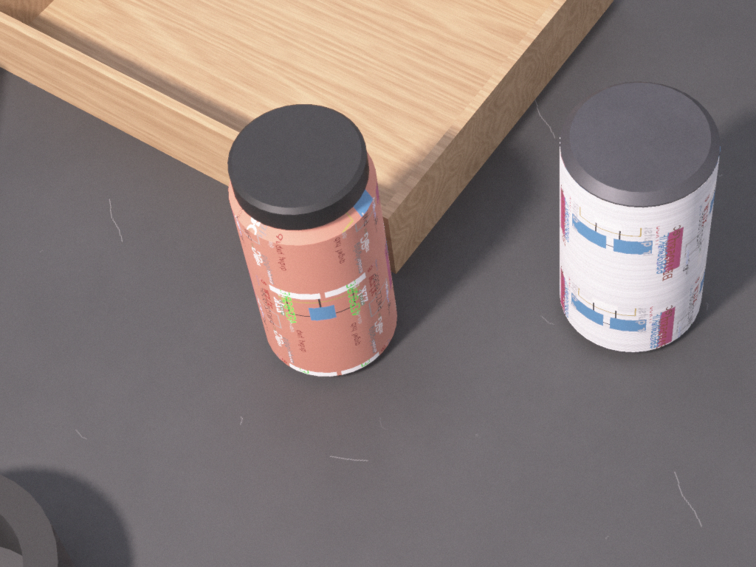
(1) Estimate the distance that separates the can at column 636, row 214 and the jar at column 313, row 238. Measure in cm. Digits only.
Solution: 13.2
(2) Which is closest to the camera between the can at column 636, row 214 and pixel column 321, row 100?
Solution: can at column 636, row 214
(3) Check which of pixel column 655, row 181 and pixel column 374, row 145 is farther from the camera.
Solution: pixel column 374, row 145
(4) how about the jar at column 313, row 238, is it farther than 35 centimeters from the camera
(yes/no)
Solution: Yes
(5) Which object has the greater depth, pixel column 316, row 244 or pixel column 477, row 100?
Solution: pixel column 477, row 100
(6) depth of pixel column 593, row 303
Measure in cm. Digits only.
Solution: 75.1
